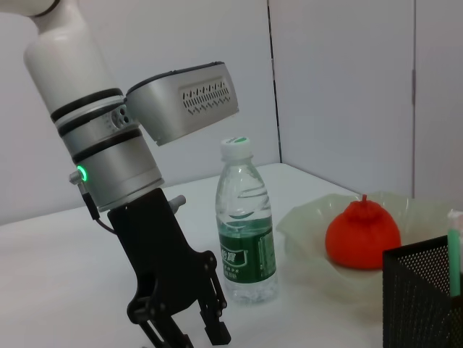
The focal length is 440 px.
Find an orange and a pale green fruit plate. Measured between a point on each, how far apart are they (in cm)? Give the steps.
Orange: pixel (362, 234), depth ≈ 50.5 cm
Pale green fruit plate: pixel (318, 218), depth ≈ 57.8 cm
Gap in the image plane ≈ 3.8 cm
Depth gap = 57.8 - 50.5 = 7.3 cm
Straight-line distance = √(gap in the image plane² + depth gap²) = √(3.8² + 7.3²) = 8.2 cm
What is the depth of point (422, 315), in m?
0.299
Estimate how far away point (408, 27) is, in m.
0.578
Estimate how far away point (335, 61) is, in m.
0.741
